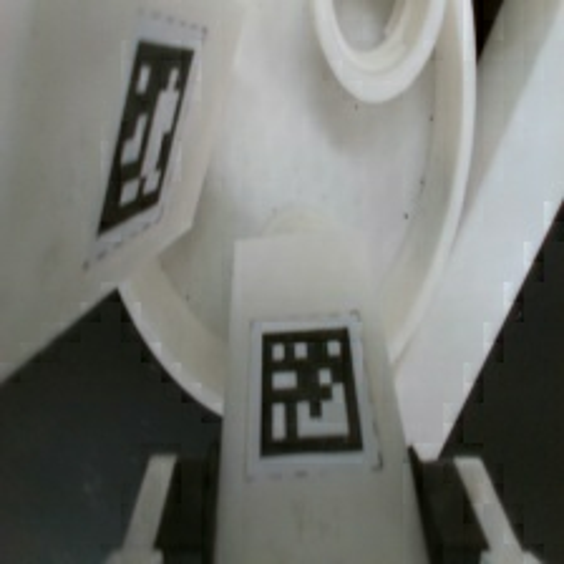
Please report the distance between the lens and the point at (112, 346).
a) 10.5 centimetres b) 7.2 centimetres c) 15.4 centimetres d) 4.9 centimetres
c

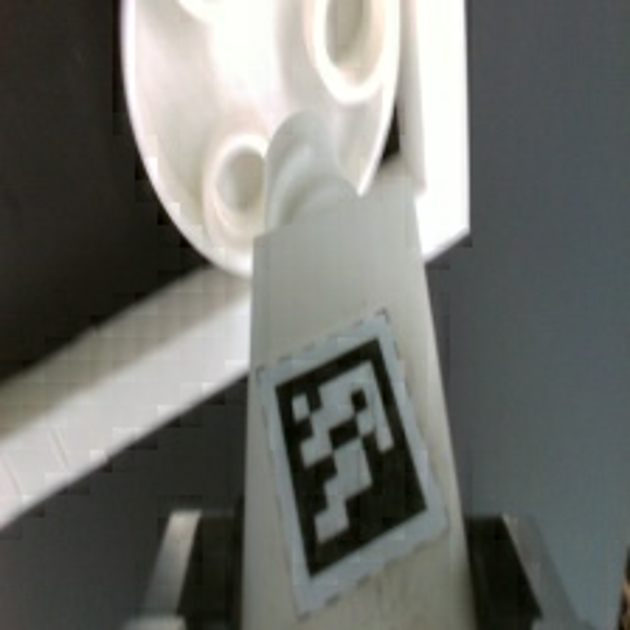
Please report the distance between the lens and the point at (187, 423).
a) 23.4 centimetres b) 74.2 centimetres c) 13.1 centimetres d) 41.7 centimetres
a

